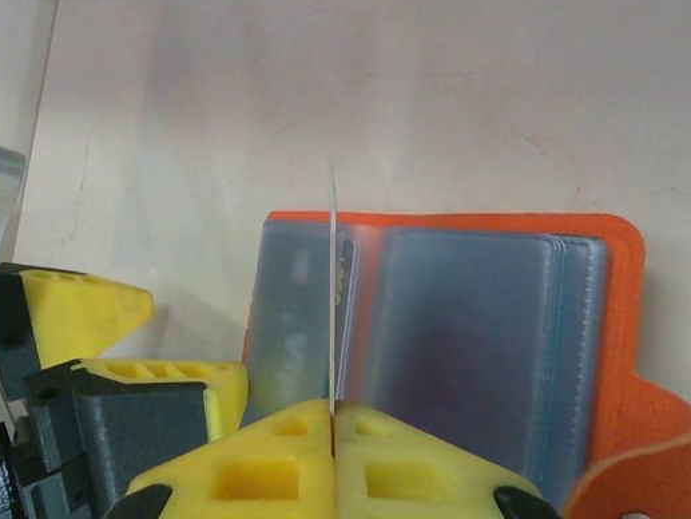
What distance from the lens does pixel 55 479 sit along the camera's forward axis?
5.44 inches

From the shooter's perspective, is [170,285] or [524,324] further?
[170,285]

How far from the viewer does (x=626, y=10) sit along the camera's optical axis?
12.1cm

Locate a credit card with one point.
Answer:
(333, 294)

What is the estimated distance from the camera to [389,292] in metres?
0.152

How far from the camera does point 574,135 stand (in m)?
0.128

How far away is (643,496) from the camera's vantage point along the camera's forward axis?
0.101 metres

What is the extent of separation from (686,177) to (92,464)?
6.33 inches

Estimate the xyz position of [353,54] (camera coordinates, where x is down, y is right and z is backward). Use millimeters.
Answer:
(-75, 3, -188)

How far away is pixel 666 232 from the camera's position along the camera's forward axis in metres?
0.112

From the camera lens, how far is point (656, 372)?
0.111 metres

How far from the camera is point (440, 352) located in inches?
5.37

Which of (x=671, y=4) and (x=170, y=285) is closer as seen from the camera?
(x=671, y=4)

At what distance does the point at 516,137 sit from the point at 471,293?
44mm

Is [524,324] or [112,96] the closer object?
[524,324]

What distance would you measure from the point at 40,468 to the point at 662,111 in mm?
177

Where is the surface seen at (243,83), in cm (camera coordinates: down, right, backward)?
(-8.2, -4.8, -24.2)

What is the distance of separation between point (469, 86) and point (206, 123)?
15.7 cm
